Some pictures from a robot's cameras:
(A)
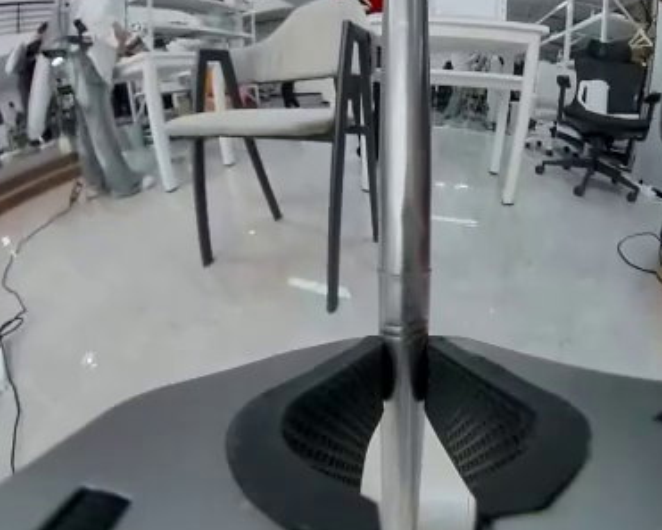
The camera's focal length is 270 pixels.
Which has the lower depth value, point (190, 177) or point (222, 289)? Point (222, 289).
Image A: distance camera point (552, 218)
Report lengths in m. 0.894m.
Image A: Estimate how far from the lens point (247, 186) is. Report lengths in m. 1.463m.
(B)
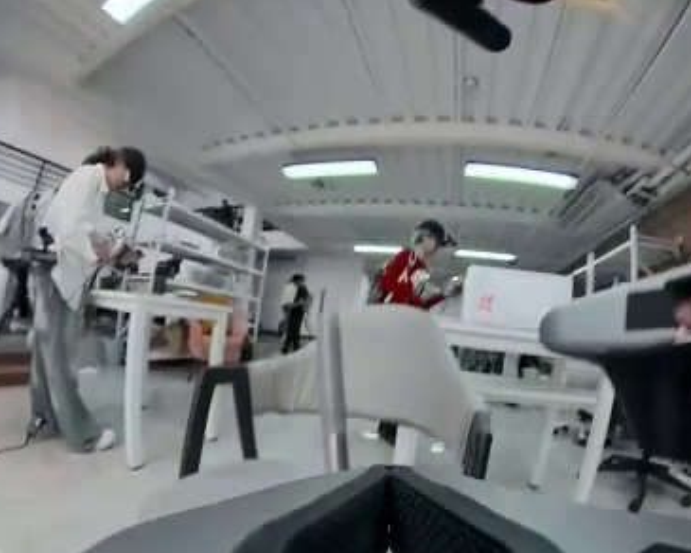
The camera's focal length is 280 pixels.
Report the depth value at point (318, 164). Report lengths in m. 3.573m.
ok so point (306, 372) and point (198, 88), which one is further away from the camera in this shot Point (198, 88).
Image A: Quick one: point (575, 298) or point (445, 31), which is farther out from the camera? Point (445, 31).
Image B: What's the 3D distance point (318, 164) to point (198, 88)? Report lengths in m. 1.609m.
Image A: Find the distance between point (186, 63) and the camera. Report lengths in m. 1.248m.
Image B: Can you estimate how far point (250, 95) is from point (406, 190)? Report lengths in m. 2.343m.
